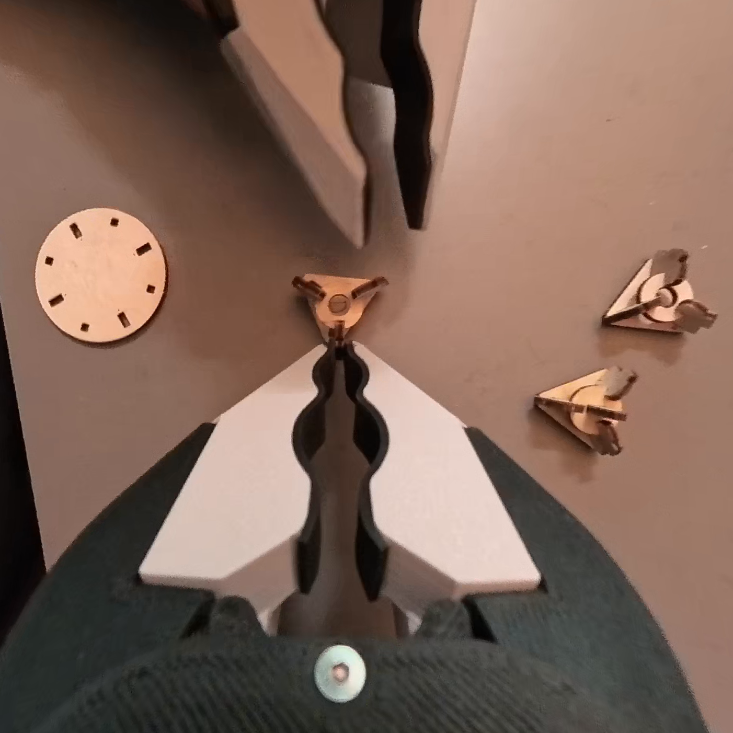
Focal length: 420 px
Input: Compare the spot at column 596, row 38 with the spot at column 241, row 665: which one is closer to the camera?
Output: the spot at column 241, row 665
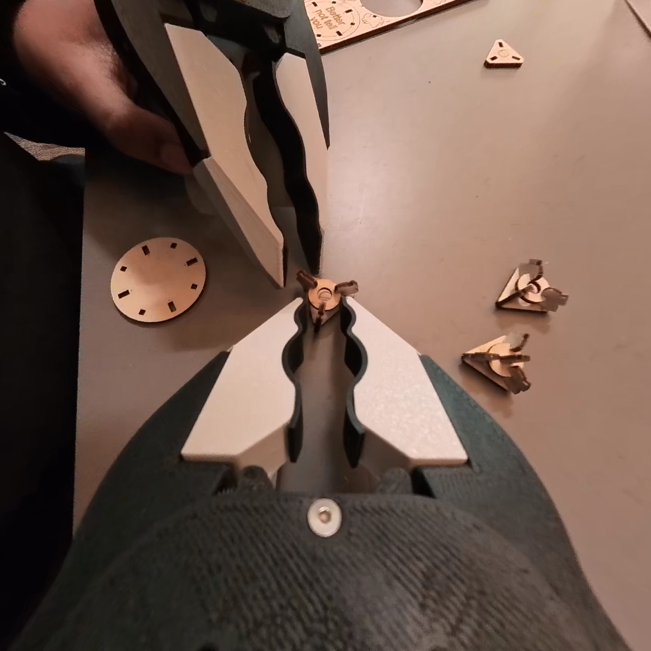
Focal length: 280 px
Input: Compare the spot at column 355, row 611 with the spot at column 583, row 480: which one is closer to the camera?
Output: the spot at column 355, row 611
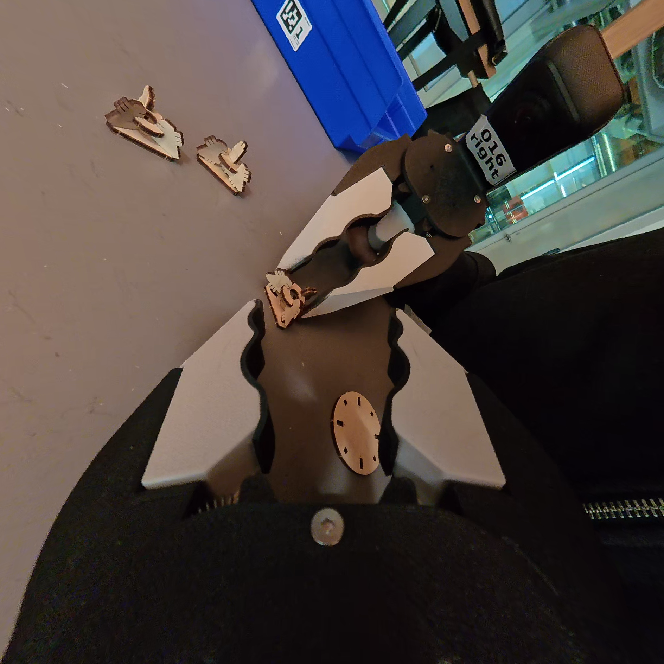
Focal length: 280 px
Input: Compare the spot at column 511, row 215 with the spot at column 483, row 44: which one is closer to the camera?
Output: the spot at column 483, row 44
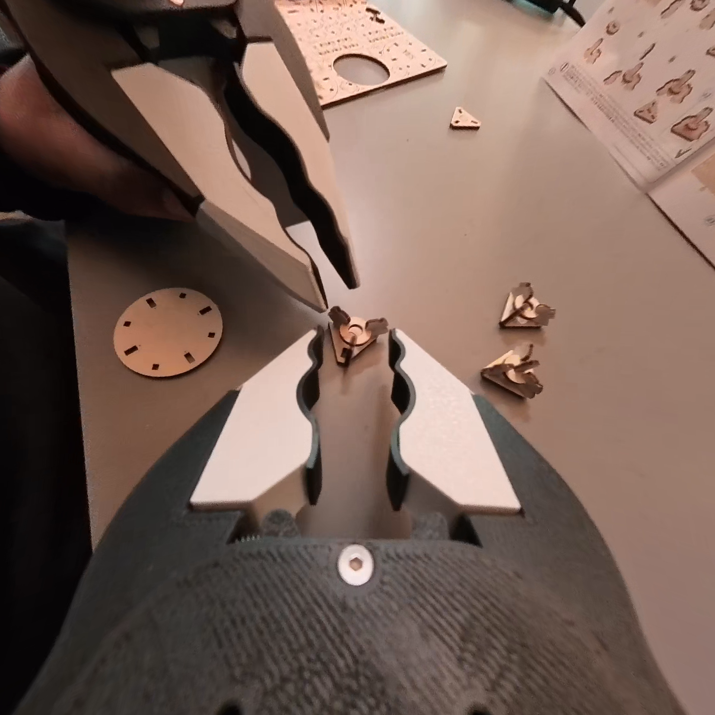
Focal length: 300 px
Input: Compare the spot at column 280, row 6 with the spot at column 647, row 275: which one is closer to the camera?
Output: the spot at column 647, row 275
